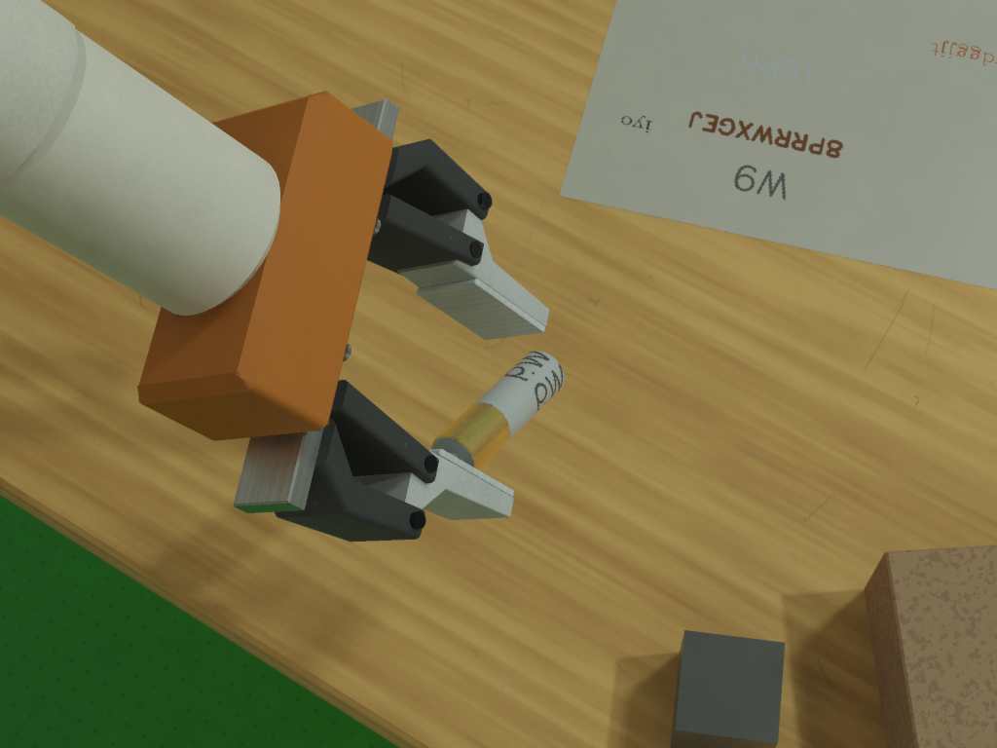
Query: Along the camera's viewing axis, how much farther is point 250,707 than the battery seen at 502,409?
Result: approximately 90.5 cm
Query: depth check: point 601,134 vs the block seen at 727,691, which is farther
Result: point 601,134
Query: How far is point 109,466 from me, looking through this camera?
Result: approximately 56.9 cm
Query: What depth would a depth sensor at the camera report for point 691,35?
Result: approximately 63.0 cm
